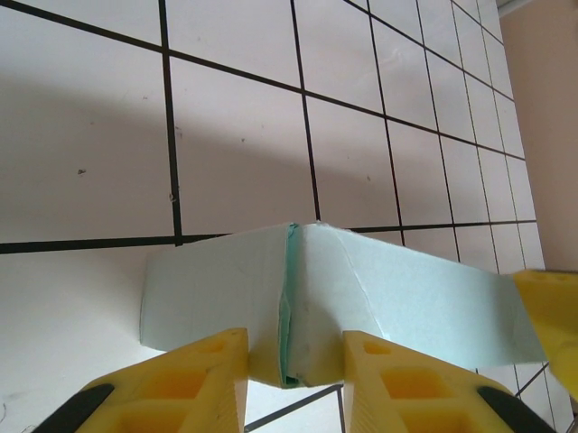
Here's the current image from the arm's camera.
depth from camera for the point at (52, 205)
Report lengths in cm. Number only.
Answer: 14.4
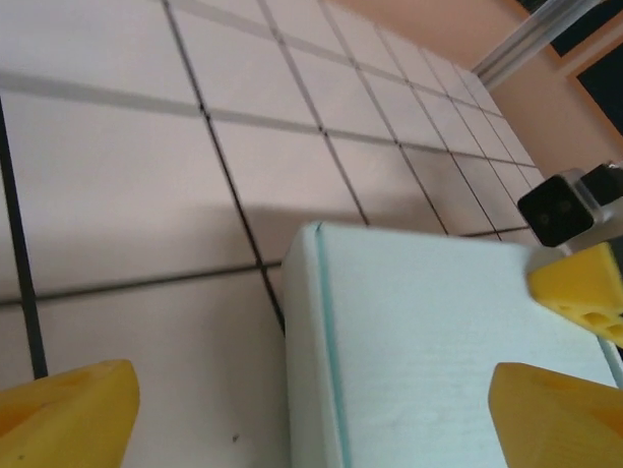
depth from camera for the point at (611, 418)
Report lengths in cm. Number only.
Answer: 6.9
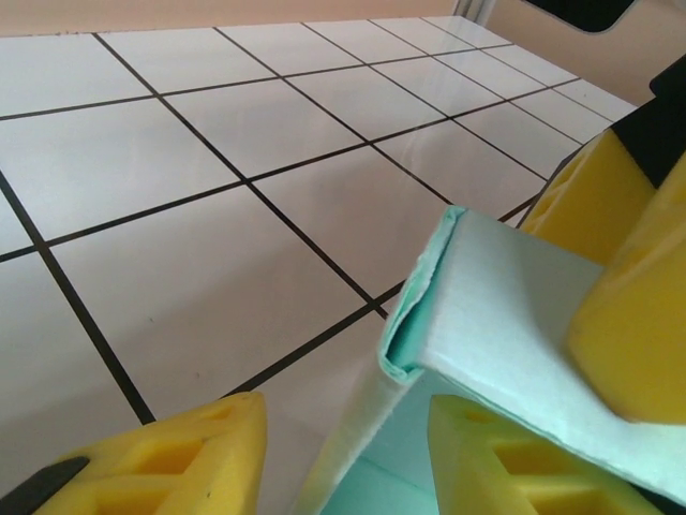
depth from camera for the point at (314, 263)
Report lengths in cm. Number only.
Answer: 20.1
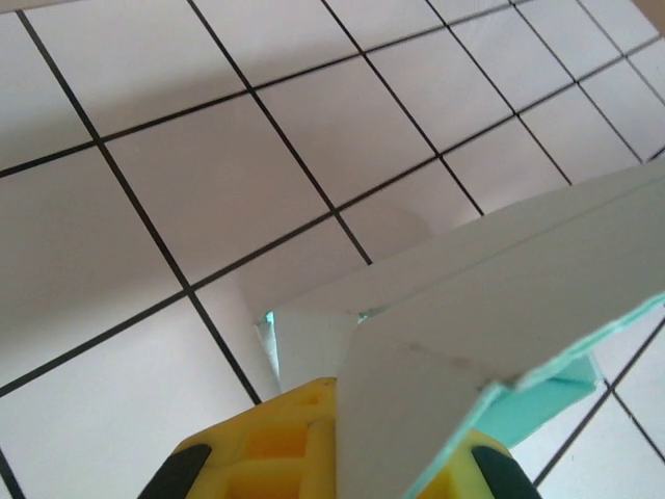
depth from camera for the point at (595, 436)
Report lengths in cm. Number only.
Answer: 26.1
